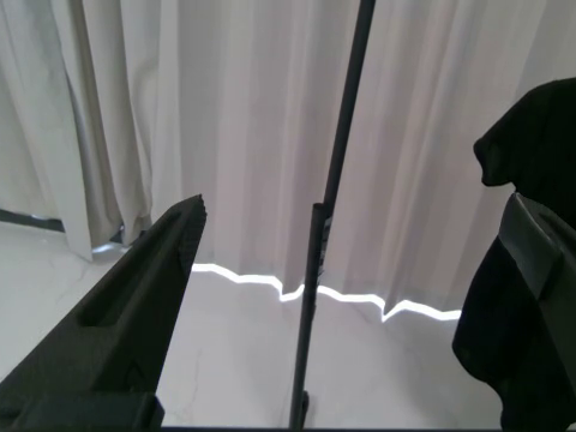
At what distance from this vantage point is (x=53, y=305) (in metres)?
1.441

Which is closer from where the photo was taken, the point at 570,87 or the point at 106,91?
the point at 570,87

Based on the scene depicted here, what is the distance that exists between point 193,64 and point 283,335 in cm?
99.7

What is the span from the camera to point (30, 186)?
1746 mm

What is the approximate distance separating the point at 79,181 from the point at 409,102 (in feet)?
4.160

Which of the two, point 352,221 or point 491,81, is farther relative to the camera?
point 352,221

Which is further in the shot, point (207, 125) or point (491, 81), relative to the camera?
point (207, 125)

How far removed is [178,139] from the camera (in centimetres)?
146.5

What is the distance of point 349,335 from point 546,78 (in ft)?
3.570

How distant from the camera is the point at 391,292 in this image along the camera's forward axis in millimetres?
1558

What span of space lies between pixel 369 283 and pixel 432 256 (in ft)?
0.960

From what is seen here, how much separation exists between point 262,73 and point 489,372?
1.112 meters

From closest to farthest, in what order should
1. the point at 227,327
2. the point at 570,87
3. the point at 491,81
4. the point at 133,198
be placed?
1. the point at 570,87
2. the point at 491,81
3. the point at 227,327
4. the point at 133,198

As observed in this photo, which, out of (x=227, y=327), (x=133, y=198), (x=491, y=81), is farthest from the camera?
(x=133, y=198)

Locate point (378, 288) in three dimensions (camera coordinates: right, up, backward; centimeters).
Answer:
(38.5, -31.0, -161.1)

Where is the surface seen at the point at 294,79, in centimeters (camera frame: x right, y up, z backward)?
(2.5, 45.8, -131.4)

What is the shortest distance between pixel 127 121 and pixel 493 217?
1.406 metres

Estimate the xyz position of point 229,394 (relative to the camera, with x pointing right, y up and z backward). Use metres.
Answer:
(-0.174, -0.542, -1.184)

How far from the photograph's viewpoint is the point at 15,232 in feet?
5.850

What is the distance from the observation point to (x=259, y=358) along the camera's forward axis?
131.5cm

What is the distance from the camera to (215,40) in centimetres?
130.8

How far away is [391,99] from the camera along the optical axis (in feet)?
4.245

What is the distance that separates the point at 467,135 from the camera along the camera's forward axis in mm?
1280
